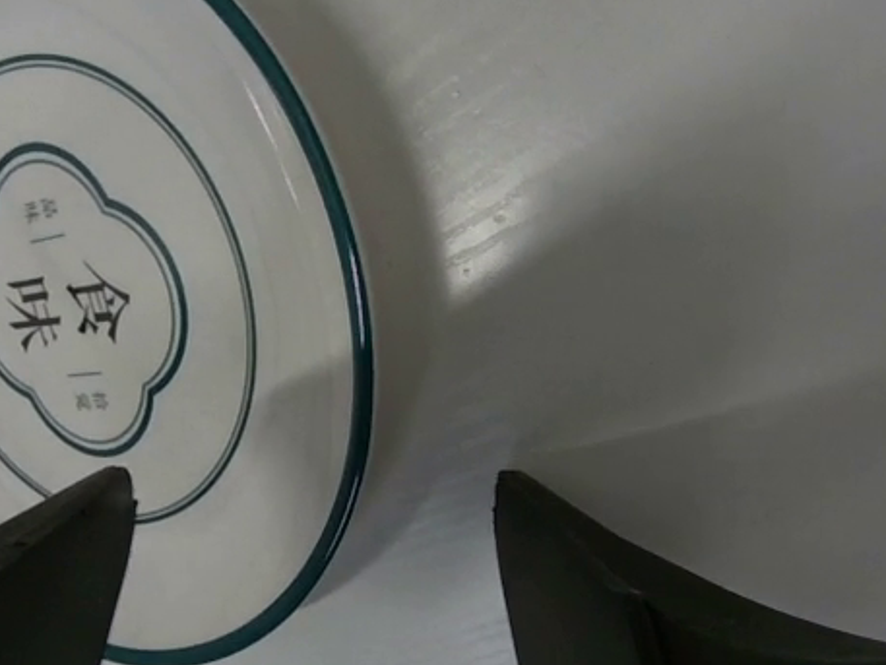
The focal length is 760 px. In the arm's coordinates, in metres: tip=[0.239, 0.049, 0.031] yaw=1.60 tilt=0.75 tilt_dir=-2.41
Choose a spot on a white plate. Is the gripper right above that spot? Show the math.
White plate: at (88, 254)
Going straight down, the gripper lands at: (343, 465)
Offset right in the image ~ -0.070 m
Offset up in the image ~ 0.038 m
Image right, in the arm's axes = (cos(yaw), sin(yaw)) = (cos(1.60), sin(1.60)) = (-0.029, 1.000)
Image up, in the arm's axes = (-sin(yaw), cos(yaw)) = (-1.000, -0.029)
Move = offset right * image right + offset up * image up = -0.070 * (-0.029, 1.000) + 0.038 * (-1.000, -0.029) = (-0.036, -0.071) m
New position = tip + move = (0.239, 0.049) + (-0.036, -0.071) = (0.203, -0.022) m
Distance to move = sqrt((-0.036)**2 + (-0.071)**2) = 0.080 m
Lined up (within 0.02 m)? 0.080 >= 0.02, so no
